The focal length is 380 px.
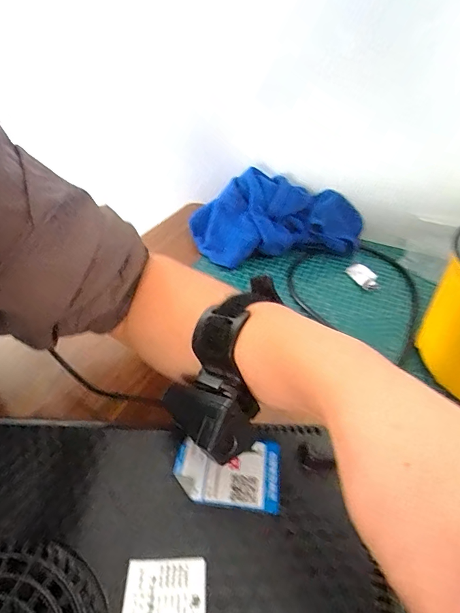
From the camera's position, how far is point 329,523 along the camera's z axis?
0.851 feet

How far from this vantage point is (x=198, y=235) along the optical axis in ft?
1.82

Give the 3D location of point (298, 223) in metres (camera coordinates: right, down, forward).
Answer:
(0.093, -0.113, 0.513)

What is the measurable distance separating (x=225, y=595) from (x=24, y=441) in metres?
0.17

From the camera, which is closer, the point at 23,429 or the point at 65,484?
the point at 65,484

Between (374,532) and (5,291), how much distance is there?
9.60 inches

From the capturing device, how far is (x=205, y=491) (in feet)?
0.76

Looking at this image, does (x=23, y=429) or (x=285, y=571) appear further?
(x=23, y=429)

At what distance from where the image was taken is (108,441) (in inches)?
10.03

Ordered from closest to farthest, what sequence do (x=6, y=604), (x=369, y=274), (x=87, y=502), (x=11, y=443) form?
1. (x=6, y=604)
2. (x=87, y=502)
3. (x=11, y=443)
4. (x=369, y=274)

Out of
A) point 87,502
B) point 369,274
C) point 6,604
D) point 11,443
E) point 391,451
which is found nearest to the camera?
point 391,451

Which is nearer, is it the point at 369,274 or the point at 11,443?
the point at 11,443

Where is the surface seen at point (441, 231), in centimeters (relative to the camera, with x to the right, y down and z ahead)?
(29.4, -10.5, 52.4)

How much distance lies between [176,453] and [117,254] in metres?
0.15

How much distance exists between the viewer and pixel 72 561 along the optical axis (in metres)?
0.21

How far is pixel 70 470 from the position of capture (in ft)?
0.80

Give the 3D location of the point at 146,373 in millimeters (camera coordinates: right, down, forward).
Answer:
(-84, 67, 379)

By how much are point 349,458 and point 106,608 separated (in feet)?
0.49

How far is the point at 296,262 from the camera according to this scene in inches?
20.25

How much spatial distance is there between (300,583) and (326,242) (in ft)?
1.30

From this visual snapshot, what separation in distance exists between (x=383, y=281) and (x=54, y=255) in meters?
0.40

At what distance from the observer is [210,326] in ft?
0.76

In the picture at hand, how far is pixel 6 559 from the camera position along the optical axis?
0.660 feet
